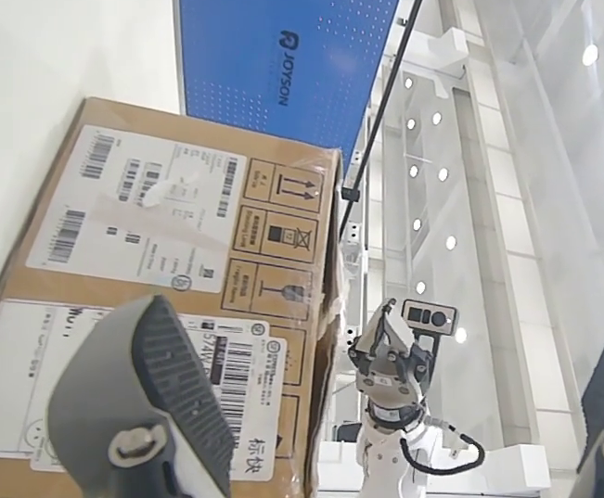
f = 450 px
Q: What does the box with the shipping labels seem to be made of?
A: It seems to be made of cardboard.
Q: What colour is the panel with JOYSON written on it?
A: The panel is blue.
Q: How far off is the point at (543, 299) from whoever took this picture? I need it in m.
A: It's roughly 5.98 meters from the lens.
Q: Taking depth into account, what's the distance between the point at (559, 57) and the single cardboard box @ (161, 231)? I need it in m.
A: Somewhere around 7.72 meters.
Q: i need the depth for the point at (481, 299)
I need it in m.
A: Around 6.42 meters.
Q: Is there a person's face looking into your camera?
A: No, there is no person's face in view.
